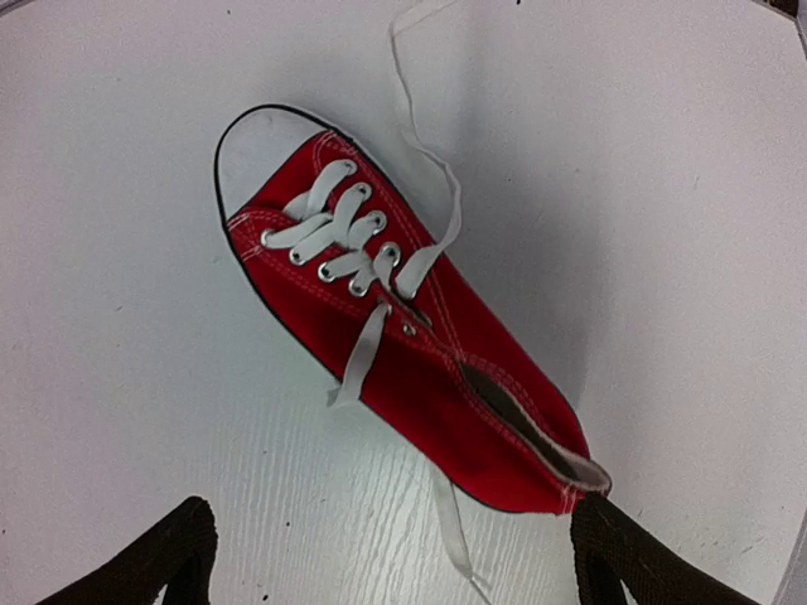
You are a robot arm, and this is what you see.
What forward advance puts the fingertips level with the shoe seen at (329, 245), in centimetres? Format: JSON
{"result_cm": 12.3}
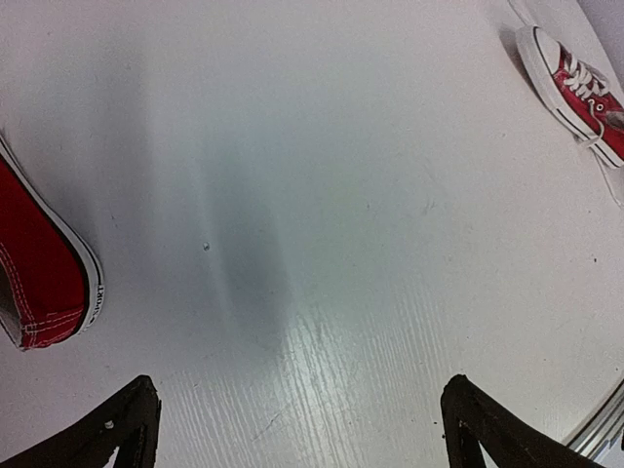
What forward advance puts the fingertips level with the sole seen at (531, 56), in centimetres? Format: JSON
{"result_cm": 26.2}
